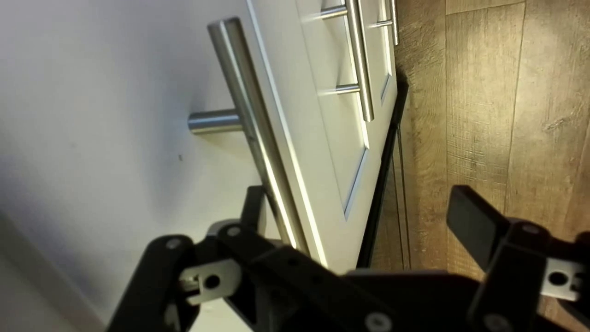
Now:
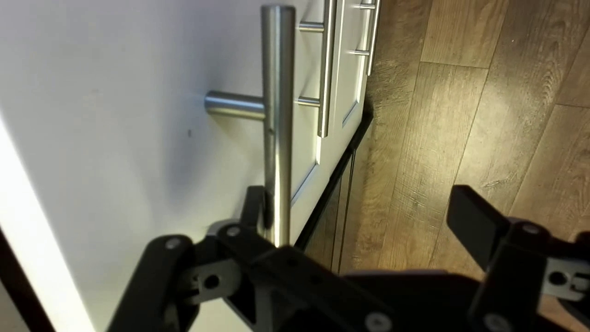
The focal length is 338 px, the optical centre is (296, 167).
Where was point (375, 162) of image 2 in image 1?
[420, 131]
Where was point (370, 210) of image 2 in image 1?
[426, 180]
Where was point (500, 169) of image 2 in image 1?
[561, 106]
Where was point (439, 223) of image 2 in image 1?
[504, 179]
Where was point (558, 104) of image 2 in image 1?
out of view
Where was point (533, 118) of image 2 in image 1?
[588, 42]
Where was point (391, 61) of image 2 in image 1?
[414, 23]
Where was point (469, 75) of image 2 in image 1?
[504, 15]
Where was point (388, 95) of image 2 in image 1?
[419, 59]
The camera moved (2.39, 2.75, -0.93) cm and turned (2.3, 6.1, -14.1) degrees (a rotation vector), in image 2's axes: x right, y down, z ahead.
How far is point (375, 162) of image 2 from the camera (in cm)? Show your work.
Same point in image 1: (420, 131)
Lens distortion: small
Corrected for the turn = (420, 131) rotated by (-2.3, -6.1, 14.1) degrees = (384, 171)
Disparity in x = 384 - 375 = 9 px, too small to triangulate
Depth ≈ 99.7 cm
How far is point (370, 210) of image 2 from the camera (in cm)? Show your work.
Same point in image 1: (426, 180)
Lens distortion: small
Corrected for the turn = (426, 180) rotated by (-2.3, -6.1, 14.1) degrees = (379, 219)
Disparity in x = 379 - 370 = 9 px, too small to triangulate
Depth ≈ 107.7 cm
